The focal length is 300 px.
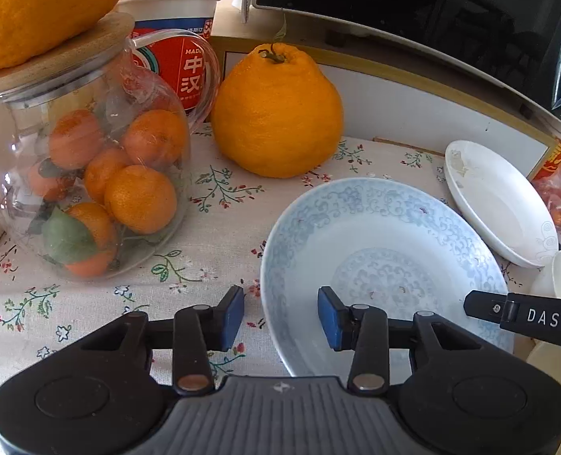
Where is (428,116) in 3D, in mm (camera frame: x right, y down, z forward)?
(164, -124, 284)

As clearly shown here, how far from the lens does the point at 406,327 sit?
0.091 m

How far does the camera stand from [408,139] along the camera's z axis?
30.8 centimetres

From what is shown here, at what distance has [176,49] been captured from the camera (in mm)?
174

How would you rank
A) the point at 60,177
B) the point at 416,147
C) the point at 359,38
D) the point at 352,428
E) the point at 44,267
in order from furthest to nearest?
the point at 416,147, the point at 359,38, the point at 44,267, the point at 60,177, the point at 352,428

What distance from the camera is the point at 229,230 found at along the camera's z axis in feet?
0.620

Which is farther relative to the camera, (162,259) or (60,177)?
(162,259)

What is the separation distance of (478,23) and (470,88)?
120mm

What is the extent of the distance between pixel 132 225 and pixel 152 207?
15 millimetres

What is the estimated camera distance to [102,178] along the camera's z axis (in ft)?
0.432

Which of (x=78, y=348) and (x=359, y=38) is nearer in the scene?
(x=78, y=348)

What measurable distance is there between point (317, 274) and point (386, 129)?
8.15 inches

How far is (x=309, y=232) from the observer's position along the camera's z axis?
0.186m

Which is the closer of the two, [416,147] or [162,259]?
[162,259]

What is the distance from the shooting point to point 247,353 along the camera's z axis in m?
0.144

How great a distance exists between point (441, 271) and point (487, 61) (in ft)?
0.645

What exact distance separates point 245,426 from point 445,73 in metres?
0.369

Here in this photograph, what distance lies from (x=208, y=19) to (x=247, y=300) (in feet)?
0.657

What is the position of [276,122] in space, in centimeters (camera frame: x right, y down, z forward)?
(-0.3, -6.6, 17.8)

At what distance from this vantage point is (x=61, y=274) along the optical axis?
0.139 m

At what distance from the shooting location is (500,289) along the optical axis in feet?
0.540

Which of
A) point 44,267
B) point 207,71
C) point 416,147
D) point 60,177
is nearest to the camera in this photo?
point 60,177

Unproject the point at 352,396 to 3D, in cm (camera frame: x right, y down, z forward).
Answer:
(1.6, 3.7, 5.6)
